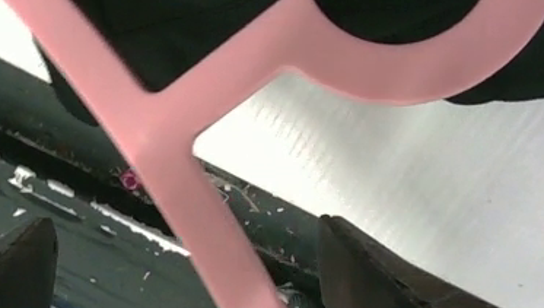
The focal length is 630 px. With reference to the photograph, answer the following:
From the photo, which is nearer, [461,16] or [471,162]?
[461,16]

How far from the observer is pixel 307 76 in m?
0.173

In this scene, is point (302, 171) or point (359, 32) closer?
point (359, 32)

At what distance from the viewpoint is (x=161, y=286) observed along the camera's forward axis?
27.4 centimetres

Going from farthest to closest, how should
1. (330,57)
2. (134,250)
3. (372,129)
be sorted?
1. (134,250)
2. (372,129)
3. (330,57)

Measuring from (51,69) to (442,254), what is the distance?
6.49 inches

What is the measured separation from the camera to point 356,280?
0.118 m

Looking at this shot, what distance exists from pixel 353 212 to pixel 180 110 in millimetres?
106

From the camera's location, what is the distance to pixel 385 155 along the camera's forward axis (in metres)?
0.241

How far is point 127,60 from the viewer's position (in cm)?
19.5

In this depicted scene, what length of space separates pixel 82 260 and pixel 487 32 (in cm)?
19.0

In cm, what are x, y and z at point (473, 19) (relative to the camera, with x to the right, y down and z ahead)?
(5.0, -3.4, 16.8)

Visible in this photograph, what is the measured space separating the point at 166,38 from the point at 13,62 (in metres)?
0.085

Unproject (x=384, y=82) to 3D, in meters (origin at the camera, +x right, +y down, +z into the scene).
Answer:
(0.029, -0.019, 0.174)

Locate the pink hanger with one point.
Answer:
[225, 243]

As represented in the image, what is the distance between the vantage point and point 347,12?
176 mm

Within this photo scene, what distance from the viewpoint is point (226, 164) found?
0.248 metres

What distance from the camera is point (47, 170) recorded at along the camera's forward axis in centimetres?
25.7
